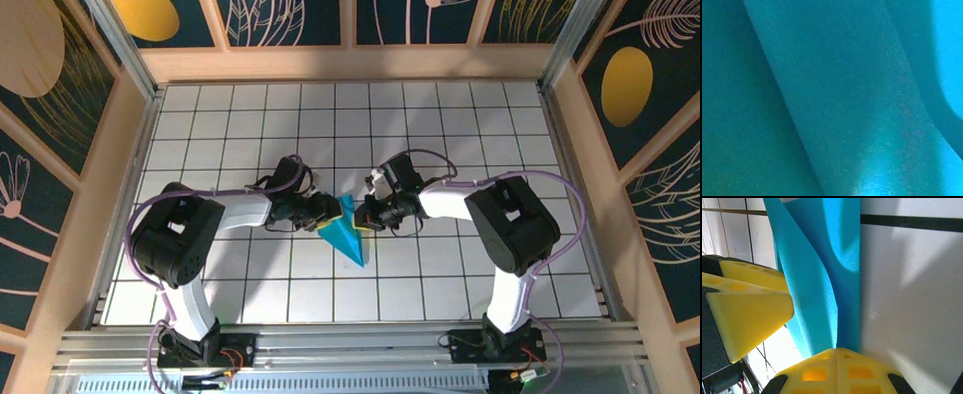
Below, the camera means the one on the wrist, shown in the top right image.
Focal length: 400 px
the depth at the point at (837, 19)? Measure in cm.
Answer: Roughly 7.2 centimeters from the viewpoint.
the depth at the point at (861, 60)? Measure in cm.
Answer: Roughly 7.4 centimeters from the viewpoint.
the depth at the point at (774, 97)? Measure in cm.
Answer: Roughly 7.6 centimeters from the viewpoint.
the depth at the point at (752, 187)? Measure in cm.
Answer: Roughly 7.8 centimeters from the viewpoint.
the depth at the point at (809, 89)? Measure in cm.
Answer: Roughly 7.2 centimeters from the viewpoint.
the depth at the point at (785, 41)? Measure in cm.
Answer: Roughly 6.8 centimeters from the viewpoint.
